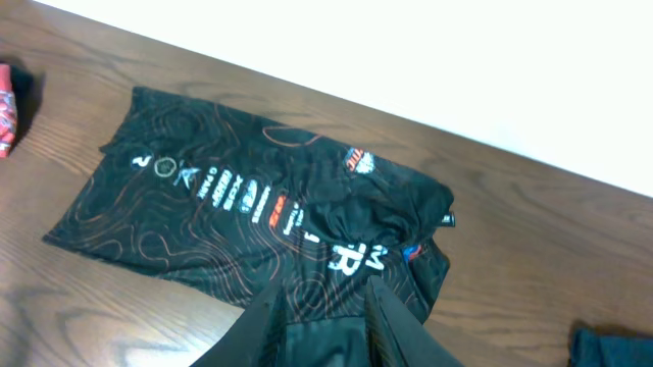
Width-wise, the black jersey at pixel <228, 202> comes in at 34.0 centimetres.
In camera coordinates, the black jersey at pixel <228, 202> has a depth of 59.9 centimetres.
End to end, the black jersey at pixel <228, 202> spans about 66.2 centimetres.
